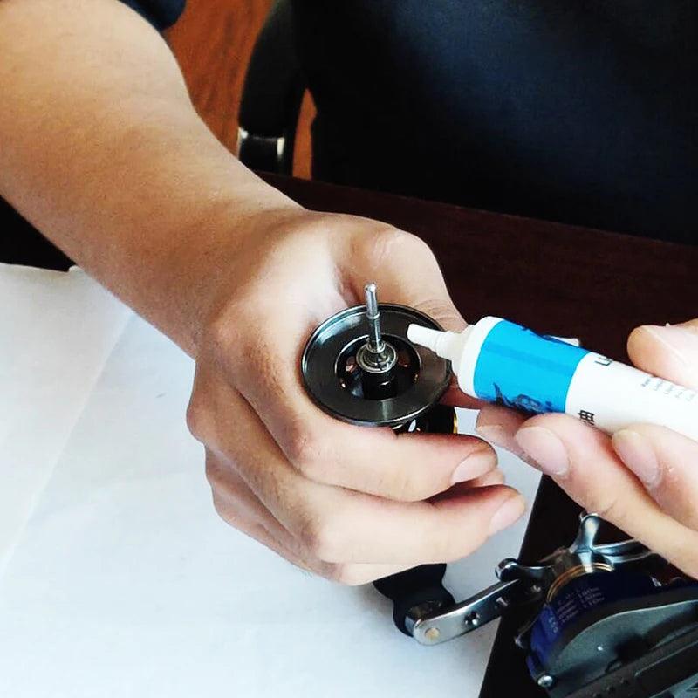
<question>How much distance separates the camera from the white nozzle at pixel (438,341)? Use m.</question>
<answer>0.30 m</answer>
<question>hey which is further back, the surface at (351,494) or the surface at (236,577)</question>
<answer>The surface at (236,577)</answer>
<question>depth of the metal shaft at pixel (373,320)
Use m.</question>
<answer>0.30 m</answer>
